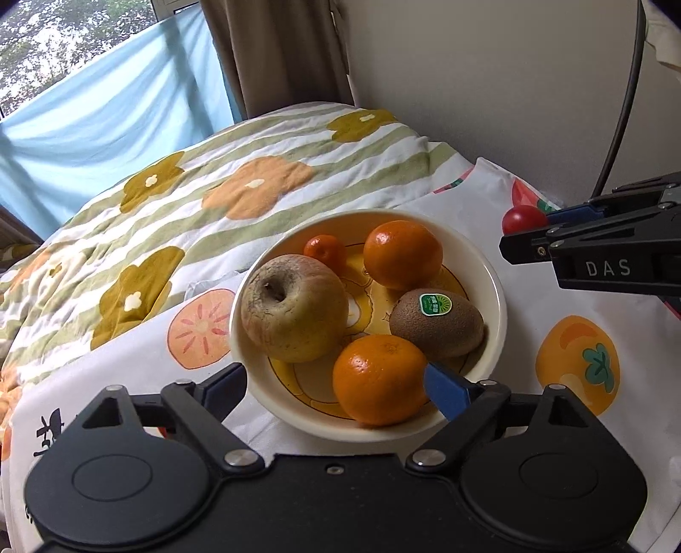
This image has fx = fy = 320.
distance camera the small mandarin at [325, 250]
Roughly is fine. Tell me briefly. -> Roughly 10 inches.
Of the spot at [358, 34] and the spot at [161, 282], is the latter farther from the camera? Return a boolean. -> false
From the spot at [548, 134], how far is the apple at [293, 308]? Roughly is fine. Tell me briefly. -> I get 31 inches.
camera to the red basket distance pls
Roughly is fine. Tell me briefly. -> I don't see a red basket.
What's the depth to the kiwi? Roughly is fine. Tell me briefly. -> Estimated at 8 inches.
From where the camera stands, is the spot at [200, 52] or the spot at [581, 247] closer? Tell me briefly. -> The nearer one is the spot at [581, 247].
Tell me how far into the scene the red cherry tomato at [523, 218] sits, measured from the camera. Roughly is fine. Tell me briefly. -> Looks like 6 inches.
